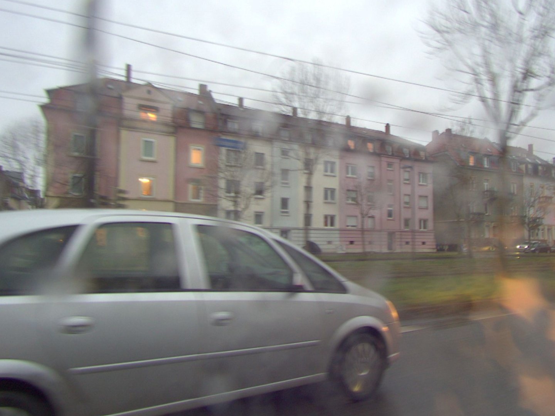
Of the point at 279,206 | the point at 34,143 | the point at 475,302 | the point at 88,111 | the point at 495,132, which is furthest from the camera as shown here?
the point at 279,206

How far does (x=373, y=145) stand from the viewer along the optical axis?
159 ft

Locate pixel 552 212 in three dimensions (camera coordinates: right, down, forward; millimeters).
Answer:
(48463, 818, 64286)

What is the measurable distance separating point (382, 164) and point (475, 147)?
23.5 meters

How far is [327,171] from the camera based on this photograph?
45.4 m

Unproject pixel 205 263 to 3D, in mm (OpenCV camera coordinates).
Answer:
(-524, 392, 2804)

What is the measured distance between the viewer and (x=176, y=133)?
38.3m

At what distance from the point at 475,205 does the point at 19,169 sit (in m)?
55.6

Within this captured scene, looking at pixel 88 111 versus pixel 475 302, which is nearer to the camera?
pixel 88 111

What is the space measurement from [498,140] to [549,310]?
5165 mm

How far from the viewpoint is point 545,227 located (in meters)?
63.7

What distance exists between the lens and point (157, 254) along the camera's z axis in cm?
268

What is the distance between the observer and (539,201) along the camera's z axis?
61.5m

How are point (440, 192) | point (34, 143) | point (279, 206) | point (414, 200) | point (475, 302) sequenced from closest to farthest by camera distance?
point (475, 302) < point (34, 143) < point (279, 206) < point (414, 200) < point (440, 192)

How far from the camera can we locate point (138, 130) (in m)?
35.9

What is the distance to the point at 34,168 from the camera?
26974 mm

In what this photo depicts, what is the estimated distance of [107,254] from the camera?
256cm

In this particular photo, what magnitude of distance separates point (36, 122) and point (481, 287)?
1073 inches

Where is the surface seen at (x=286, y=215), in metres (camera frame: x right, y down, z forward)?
(0.98, 0.88, 42.29)

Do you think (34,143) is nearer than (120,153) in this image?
Yes

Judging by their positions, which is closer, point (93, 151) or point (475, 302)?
point (93, 151)

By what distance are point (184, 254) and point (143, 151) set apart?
117 feet

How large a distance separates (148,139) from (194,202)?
7018 mm
